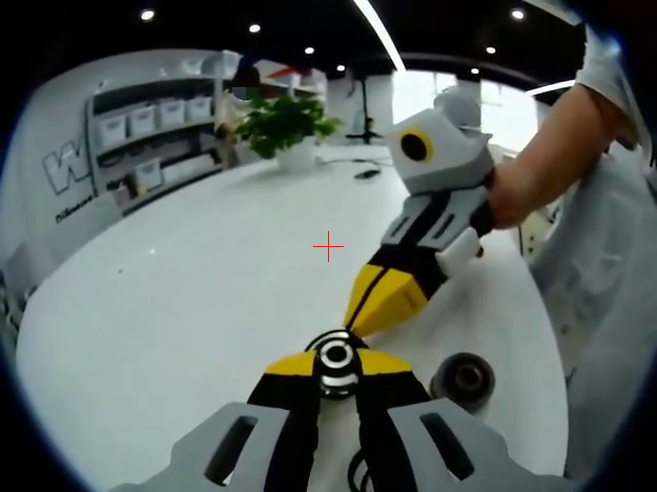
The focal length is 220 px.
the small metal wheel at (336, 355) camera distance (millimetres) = 126
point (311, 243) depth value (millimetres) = 283
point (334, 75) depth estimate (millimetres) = 3901
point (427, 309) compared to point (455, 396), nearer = point (455, 396)
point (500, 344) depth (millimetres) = 126
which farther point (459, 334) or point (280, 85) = point (280, 85)
